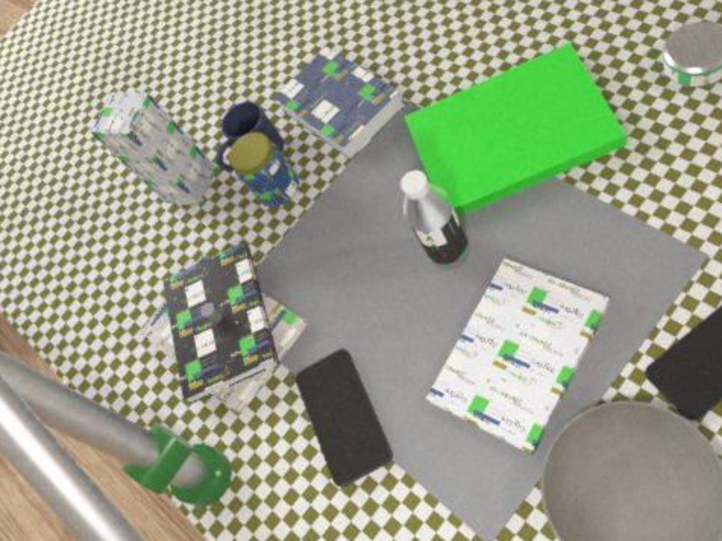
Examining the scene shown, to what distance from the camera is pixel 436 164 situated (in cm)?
101.5

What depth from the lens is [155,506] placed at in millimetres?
1770

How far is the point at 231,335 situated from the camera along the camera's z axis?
3.265 ft

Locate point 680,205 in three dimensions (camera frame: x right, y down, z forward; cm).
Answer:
(38.6, -7.9, 89.5)

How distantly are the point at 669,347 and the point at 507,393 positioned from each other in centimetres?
18.5

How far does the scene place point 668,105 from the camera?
3.156ft

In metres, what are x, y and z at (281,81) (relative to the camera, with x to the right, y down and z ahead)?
(-0.131, -0.311, 1.230)

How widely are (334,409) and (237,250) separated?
0.915 feet

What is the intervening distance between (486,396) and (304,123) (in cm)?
52.9

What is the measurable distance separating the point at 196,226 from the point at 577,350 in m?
0.604

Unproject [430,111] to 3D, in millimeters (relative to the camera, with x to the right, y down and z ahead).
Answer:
(98, -227, 1061)

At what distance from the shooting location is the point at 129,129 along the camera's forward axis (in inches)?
39.83

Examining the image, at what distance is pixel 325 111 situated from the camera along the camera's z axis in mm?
1117

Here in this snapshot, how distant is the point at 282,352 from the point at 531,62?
0.526 meters

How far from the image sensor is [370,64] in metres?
1.178

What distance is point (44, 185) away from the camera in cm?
131.3

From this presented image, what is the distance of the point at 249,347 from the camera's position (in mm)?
977
